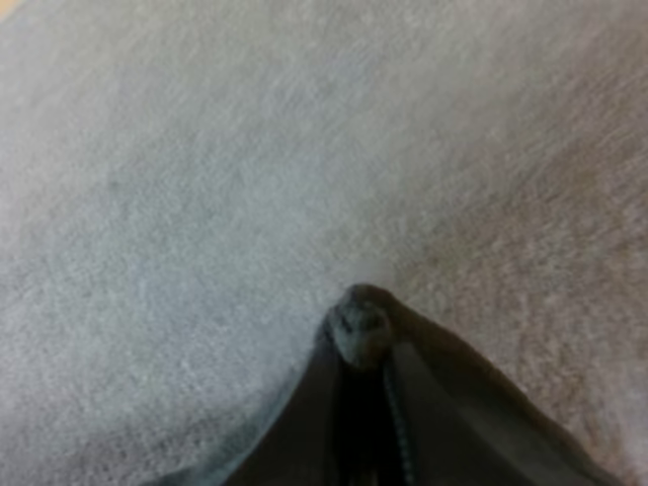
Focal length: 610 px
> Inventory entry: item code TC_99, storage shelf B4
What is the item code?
The item code is TC_99.
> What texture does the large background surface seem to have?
Fine, speckled, carpet-like
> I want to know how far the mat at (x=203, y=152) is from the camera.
roughly 11.8 inches
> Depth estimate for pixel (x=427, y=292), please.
roughly 9.6 inches
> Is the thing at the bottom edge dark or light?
Dark
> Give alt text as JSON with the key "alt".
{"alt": "Blurry close-up of a dark, folded-looking object against a grey-brown surface"}
